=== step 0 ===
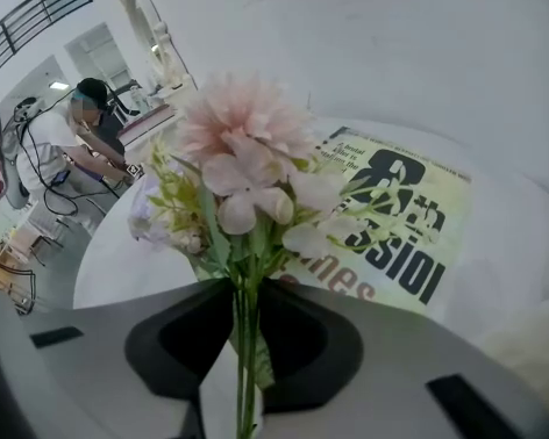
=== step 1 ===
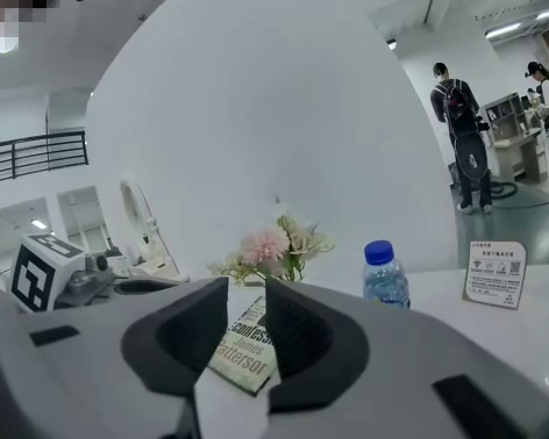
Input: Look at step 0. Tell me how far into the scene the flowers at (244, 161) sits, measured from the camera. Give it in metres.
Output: 0.090
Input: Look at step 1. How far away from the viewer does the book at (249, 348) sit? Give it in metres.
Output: 0.355
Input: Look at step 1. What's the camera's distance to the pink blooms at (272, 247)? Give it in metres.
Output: 0.212
